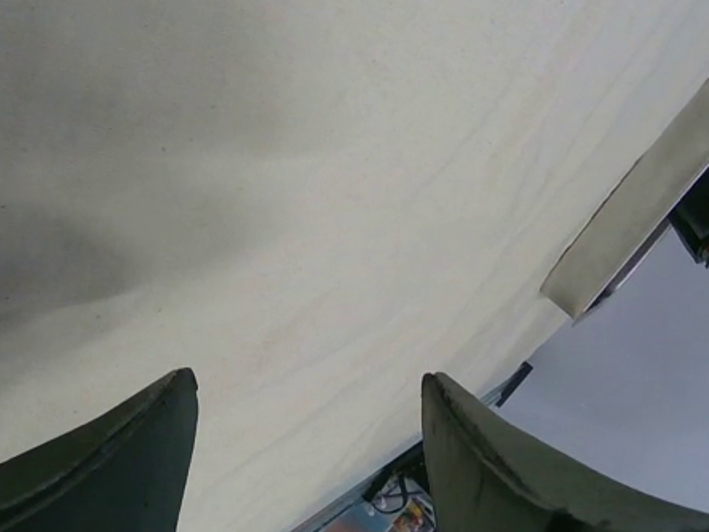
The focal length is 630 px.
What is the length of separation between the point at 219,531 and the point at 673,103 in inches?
16.28

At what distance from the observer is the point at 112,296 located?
0.501ft

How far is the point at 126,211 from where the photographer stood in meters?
0.14

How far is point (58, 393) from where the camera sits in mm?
161

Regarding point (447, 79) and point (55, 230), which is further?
point (447, 79)

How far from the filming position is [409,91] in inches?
7.53

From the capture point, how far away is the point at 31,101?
0.11 m

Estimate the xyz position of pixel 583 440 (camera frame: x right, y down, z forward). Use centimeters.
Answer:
(35.3, 26.8, 95.9)

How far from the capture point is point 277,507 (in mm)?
418

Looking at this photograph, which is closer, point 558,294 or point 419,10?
point 419,10

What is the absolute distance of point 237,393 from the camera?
0.24m

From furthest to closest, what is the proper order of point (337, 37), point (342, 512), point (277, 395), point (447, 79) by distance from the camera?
point (342, 512), point (277, 395), point (447, 79), point (337, 37)

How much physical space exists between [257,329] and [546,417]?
866 mm

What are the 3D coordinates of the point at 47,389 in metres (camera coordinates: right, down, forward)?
(-0.079, 0.032, 0.157)

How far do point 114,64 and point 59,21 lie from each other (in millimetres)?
13

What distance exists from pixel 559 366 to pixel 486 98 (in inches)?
31.96

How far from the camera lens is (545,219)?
1.351 feet

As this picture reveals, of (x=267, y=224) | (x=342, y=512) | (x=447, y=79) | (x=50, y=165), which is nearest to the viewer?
(x=50, y=165)

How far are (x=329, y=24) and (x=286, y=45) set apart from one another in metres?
0.01

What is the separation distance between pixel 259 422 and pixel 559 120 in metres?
0.20

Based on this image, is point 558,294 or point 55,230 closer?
point 55,230

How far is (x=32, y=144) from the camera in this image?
11.1 centimetres

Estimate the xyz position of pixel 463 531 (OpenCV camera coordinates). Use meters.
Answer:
(0.018, 0.043, 0.100)
